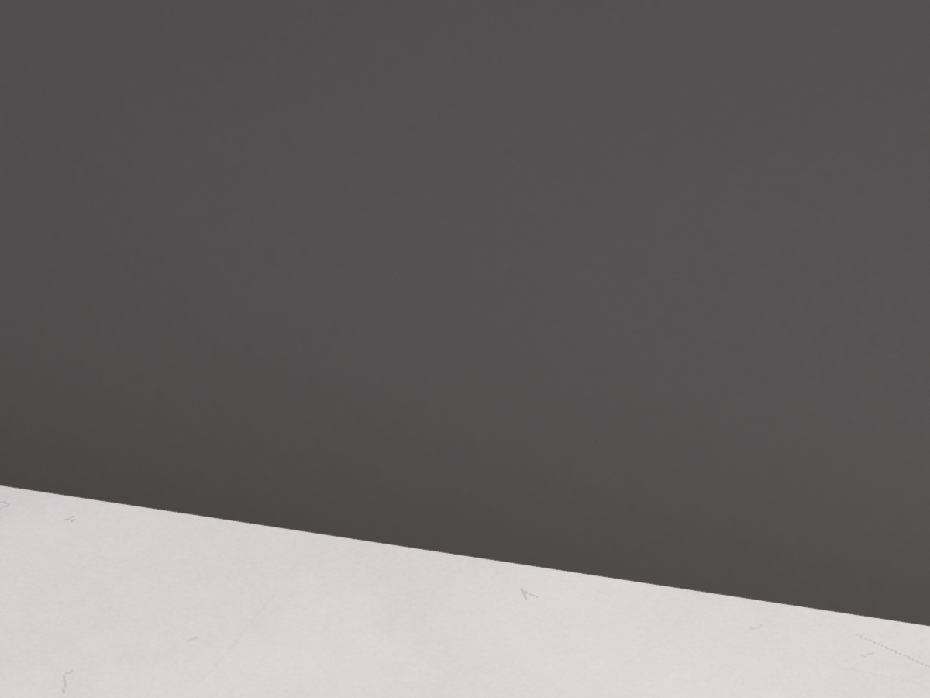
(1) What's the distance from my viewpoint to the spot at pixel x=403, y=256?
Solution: 0.371 m
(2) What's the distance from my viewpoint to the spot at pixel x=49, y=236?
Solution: 0.388 m
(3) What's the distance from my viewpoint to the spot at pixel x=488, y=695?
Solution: 0.367 m
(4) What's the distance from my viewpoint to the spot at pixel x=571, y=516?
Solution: 0.388 m
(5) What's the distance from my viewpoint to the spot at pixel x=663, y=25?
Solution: 0.339 m
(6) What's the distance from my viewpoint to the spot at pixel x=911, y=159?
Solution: 0.339 m
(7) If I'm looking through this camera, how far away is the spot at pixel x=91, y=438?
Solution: 0.408 m
